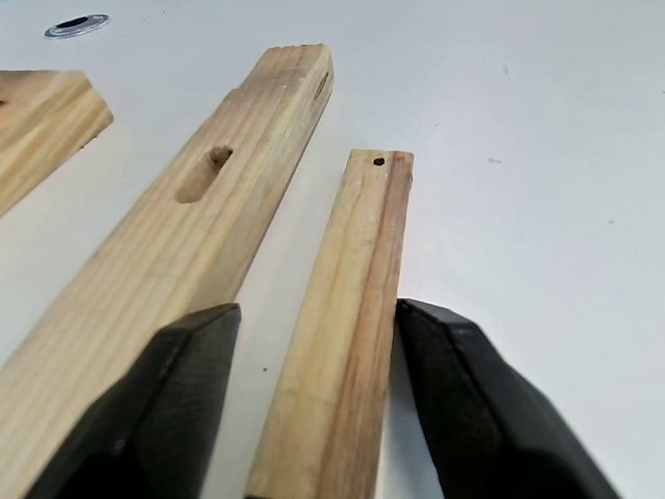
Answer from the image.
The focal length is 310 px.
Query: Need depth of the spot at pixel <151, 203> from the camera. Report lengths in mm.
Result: ~113 millimeters.
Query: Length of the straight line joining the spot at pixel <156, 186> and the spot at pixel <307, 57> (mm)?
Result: ~105 millimeters.
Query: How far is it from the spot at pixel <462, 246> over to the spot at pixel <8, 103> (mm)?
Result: ~226 millimeters.
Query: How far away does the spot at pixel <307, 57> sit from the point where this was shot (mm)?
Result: ~163 millimeters.
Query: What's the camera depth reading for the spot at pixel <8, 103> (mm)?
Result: ~153 millimeters.
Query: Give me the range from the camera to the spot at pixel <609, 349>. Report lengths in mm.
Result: ~96 millimeters.
